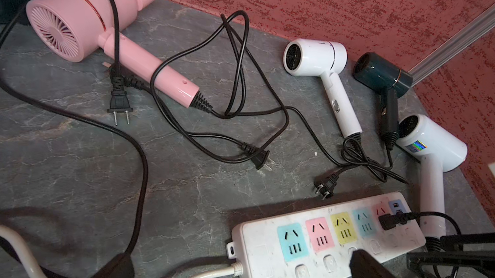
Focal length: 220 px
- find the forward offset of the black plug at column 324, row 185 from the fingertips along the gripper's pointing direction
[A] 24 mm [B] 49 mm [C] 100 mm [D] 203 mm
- [D] 203 mm
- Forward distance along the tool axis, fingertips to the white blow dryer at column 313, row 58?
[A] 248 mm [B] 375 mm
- [B] 375 mm
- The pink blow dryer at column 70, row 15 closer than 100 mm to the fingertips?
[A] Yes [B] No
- [B] No
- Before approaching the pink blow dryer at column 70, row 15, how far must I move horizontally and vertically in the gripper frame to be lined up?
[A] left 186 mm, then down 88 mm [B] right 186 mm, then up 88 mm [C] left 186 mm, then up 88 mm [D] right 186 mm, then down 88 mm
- [C] left 186 mm, then up 88 mm
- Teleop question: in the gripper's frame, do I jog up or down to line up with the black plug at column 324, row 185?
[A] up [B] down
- [B] down
